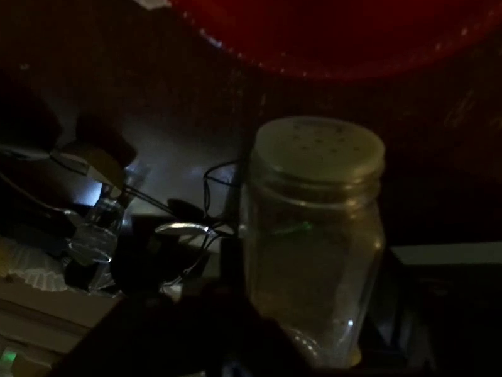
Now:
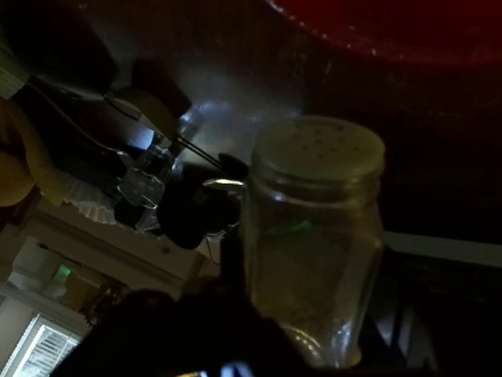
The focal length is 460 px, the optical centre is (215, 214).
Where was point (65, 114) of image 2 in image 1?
[8, 180]
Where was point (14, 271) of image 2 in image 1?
out of view
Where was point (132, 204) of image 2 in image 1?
[83, 265]
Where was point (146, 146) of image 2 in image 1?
[93, 202]
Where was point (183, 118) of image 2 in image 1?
[129, 169]
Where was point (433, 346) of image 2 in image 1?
on the gripper
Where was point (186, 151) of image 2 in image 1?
[135, 201]
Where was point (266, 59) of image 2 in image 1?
[206, 99]
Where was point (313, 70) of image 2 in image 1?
[250, 104]
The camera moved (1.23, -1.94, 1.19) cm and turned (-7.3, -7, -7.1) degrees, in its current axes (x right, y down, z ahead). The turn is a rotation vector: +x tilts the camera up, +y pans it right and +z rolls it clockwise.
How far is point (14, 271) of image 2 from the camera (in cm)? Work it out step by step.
In image 1: out of view, so can't triangulate
Estimated depth: about 200.3 cm
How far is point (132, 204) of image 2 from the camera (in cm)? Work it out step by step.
In image 1: (83, 265)
Lens distortion: small
Corrected for the turn = (83, 265) rotated by (7.3, 7, 7.1) degrees = (141, 193)
Disparity in y = 193 - 204 = -11 px
Pixels from centre = 193 - 214 = -21 px
Depth = (focal length * move down - pixels from centre * move ahead) / disparity = (460 * (-1.94) - (-21) * 1.19) / (-11) = (-892.4 - (-24.99)) / (-11) = -867.41 / (-11) = 78.9 cm
